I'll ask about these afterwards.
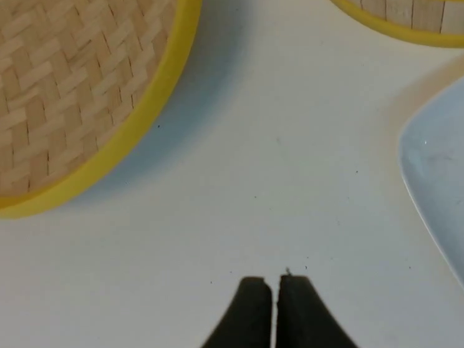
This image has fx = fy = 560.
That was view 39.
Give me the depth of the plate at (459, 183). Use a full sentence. The photo places the plate at (459, 183) at a depth of 33.6 cm.
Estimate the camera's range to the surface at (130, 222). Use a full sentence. In camera coordinates, the surface at (130, 222) has a depth of 39.2 cm.
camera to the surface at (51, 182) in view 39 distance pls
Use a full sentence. Measured from the camera, the surface at (51, 182) in view 39 is 35.4 cm away.
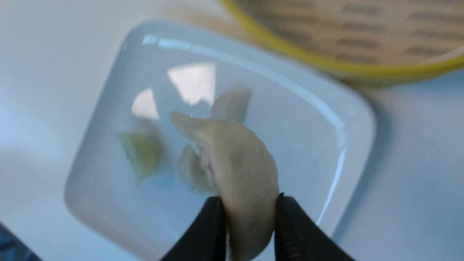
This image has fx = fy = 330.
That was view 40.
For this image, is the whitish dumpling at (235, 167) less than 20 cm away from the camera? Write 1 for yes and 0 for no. 1
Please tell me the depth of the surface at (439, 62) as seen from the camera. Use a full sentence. The distance from the camera to the surface at (439, 62) is 21.8 cm.
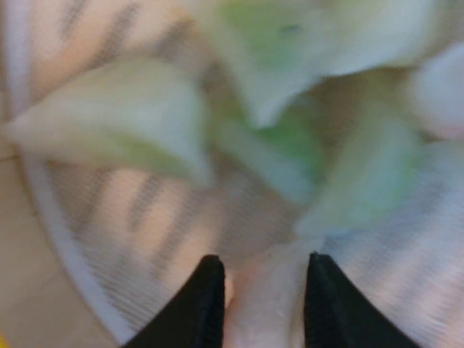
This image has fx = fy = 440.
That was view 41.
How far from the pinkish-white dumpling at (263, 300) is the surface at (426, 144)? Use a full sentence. The Euclidean distance from the surface at (426, 144) to the pinkish-white dumpling at (263, 300) measures 5.6 cm.
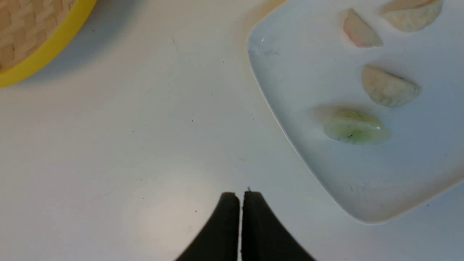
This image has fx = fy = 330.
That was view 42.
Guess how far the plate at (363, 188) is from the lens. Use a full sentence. The photo places the plate at (363, 188) at a depth of 32.1 cm.
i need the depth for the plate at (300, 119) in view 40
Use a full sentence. The plate at (300, 119) in view 40 appears at a camera distance of 27.3 cm.
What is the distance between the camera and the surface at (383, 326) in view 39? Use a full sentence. Along the camera's viewing axis, the surface at (383, 326) in view 39 is 33.3 cm out.
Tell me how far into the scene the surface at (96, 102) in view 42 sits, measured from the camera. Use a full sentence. The surface at (96, 102) in view 42 is at a depth of 34.6 cm.
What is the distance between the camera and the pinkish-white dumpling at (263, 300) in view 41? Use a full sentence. The distance from the camera to the pinkish-white dumpling at (263, 300) in view 41 is 11.2 cm.
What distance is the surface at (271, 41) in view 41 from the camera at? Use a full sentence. The distance between the lens and the surface at (271, 41) in view 41 is 9.4 cm.
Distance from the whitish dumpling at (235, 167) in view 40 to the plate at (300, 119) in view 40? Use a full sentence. distance from the plate at (300, 119) in view 40 to the whitish dumpling at (235, 167) in view 40 is roughly 17.7 cm
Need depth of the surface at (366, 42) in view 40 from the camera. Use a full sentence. The distance from the camera to the surface at (366, 42) in view 40 is 24.2 cm.
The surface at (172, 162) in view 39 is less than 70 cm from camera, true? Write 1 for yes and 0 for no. 1
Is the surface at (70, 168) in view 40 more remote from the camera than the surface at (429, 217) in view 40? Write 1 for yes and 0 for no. 1
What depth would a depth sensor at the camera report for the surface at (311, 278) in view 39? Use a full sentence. The depth of the surface at (311, 278) in view 39 is 35.1 cm.
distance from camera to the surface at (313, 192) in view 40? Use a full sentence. The surface at (313, 192) in view 40 has a depth from the camera of 27.3 cm.
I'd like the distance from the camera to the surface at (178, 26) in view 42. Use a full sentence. The surface at (178, 26) in view 42 lies at roughly 34.8 cm from the camera.
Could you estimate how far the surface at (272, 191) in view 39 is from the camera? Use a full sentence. The surface at (272, 191) in view 39 appears at a camera distance of 37.2 cm.
